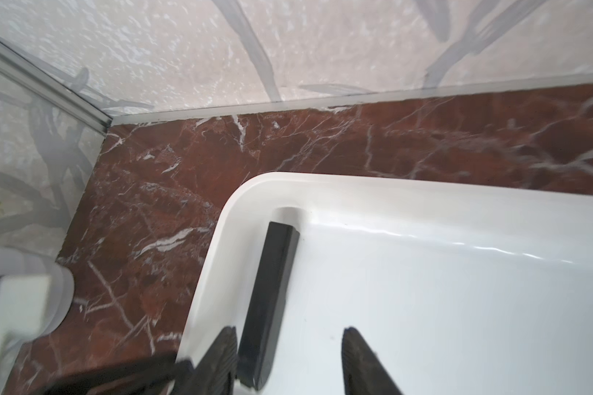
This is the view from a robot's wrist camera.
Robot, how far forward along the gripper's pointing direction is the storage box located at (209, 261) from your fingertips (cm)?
11.3 cm

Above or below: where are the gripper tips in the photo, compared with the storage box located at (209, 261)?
below

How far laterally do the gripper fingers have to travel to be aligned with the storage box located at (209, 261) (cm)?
7.1 cm left

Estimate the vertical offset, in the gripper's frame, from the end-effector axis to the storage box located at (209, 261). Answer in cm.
6.0 cm down

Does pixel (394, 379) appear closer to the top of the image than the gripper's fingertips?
no

